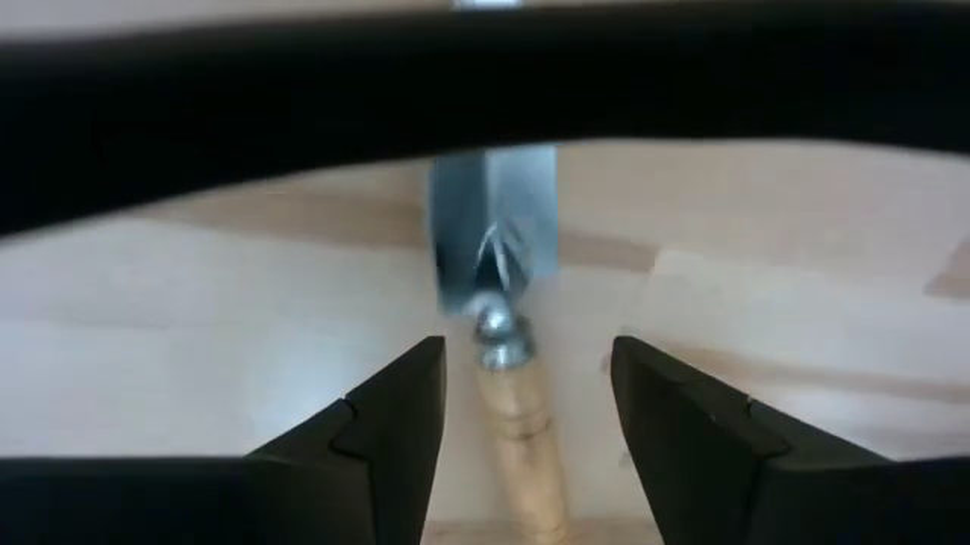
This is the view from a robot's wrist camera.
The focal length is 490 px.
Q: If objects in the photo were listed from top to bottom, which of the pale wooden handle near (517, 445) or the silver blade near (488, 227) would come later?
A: the pale wooden handle
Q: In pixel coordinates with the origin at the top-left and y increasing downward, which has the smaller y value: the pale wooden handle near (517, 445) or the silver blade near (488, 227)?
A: the silver blade
